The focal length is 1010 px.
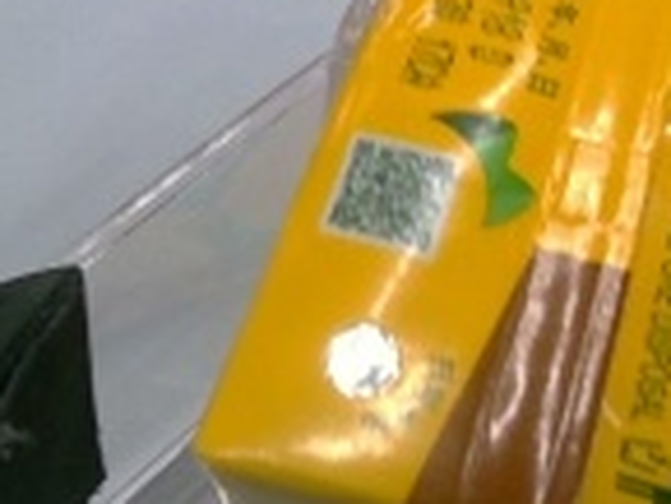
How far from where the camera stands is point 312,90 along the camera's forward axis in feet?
0.764

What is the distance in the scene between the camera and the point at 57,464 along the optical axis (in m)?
0.090

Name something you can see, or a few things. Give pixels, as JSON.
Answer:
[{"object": "yellow carton", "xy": [515, 252]}]

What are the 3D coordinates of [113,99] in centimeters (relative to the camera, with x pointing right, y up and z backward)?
(-5.1, 3.5, -22.9)

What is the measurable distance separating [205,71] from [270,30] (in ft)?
0.064

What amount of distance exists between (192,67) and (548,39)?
5.43 inches

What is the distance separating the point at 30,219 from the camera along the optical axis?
8.40 inches

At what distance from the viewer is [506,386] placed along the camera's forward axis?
95mm

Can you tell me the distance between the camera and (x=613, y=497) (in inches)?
3.56

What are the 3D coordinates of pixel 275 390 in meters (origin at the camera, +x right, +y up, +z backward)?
(-0.006, -0.013, -0.096)

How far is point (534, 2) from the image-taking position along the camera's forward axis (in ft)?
0.370

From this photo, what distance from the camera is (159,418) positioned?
193 mm

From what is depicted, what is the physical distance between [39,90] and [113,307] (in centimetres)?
5.9

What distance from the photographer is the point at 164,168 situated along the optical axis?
221 mm
